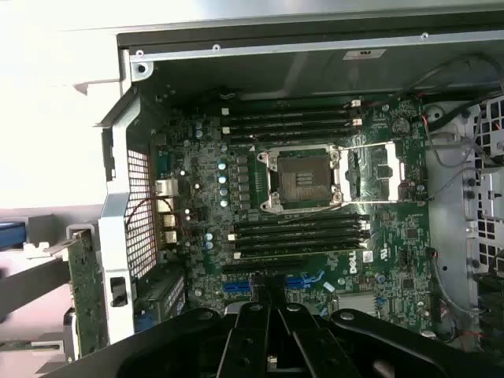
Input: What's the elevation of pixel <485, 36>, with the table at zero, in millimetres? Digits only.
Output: 160
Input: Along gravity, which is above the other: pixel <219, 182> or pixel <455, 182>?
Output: pixel <219, 182>
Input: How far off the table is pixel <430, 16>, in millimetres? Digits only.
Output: 166
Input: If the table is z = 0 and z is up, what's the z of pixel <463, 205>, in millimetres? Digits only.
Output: 0
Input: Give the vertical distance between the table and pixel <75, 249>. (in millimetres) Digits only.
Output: 69
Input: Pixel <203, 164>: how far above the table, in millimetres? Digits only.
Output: 17
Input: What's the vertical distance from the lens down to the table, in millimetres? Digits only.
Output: 368
